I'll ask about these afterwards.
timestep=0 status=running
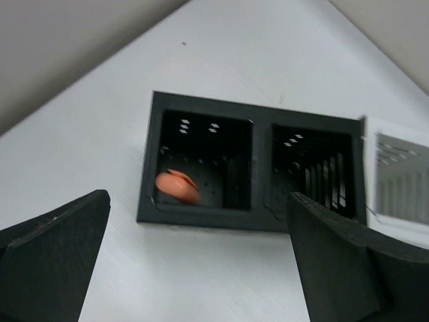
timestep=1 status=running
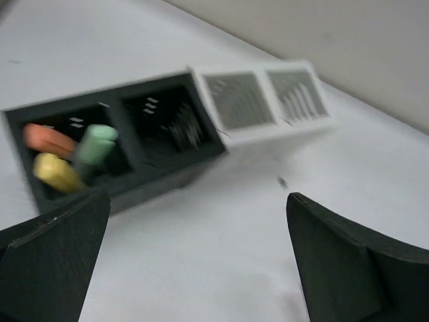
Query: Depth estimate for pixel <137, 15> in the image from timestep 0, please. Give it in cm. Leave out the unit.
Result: 39.0
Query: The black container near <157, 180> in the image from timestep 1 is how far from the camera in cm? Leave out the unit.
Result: 28.1
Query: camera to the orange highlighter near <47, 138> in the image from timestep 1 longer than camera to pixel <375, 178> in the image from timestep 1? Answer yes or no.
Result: no
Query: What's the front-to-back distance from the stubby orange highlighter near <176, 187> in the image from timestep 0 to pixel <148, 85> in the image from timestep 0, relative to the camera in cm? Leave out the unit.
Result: 16.0
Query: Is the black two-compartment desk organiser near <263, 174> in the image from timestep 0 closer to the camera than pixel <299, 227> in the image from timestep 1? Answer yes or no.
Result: no
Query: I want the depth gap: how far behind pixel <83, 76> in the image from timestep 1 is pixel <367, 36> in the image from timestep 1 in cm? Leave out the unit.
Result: 7.6
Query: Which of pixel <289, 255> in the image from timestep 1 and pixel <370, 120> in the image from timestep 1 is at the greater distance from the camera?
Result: pixel <370, 120> in the image from timestep 1
